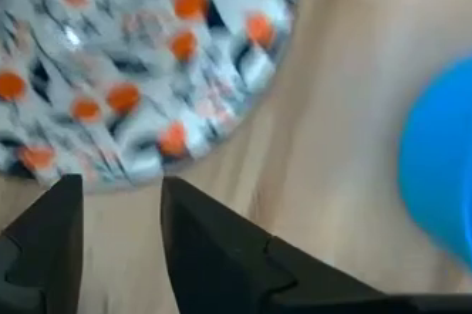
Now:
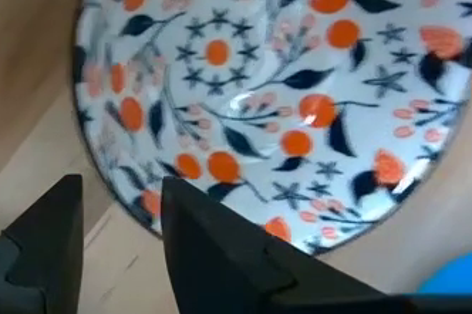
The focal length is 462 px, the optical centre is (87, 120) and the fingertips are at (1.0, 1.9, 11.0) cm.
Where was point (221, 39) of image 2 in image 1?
out of view
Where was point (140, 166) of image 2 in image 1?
[22, 128]
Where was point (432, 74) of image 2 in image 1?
out of view
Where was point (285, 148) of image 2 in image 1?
[174, 53]
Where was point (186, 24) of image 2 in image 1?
out of view
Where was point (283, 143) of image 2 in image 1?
[171, 49]
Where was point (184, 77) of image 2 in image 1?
[54, 30]
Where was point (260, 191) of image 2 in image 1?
[160, 104]
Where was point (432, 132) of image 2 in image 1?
out of view
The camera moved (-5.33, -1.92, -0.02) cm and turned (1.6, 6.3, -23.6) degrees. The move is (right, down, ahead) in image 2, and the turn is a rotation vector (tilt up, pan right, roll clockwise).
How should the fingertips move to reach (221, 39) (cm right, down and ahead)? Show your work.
Same point in image 1: out of view, so can't triangulate
Depth ≈ 17.1 cm
Right of the camera = (x − centre x) × depth ÷ focal length = (221 − 87) × 17.1 ÷ 462 = 5.0 cm
Down from the camera = (y − centre y) × depth ÷ focal length = (39 − 120) × 17.1 ÷ 462 = -3.0 cm
From the fingertips = (right, down, depth) − fingertips = (5.0, -3.0, 17.1) − (1.0, 1.9, 11.0) = (4.0, -4.9, 6.1) cm
Between the fingers? no
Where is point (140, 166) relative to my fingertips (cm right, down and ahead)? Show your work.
Same point in image 1: (22, 128)
Lens distortion: small
With the camera's turn undone = (22, 128) rotated by (-1.6, -6.3, 23.6) degrees = (-30, 103)
Parallax in x = -30 − 140 = -170 px
Pixels from centre = -30 − 87 = -117 px
Depth = (focal length × move right − pixels from centre × move ahead) ÷ parallax = (462 × (-5.33) − (-117) × (-0.02)) ÷ (-170) = (-2462.46 − 2.34) ÷ (-170) = -2464.8 ÷ (-170) = 14.5 cm
Right of the camera = (x − centre x) × depth ÷ focal length = (140 − 87) × 14.5 ÷ 462 = 1.7 cm
Down from the camera = (y − centre y) × depth ÷ focal length = (166 − 120) × 14.5 ÷ 462 = 1.4 cm
From the fingertips = (right, down, depth) − fingertips = (1.7, 1.4, 14.5) − (1.0, 1.9, 11.0) = (0.7, -0.5, 3.5) cm
Between the fingers? no
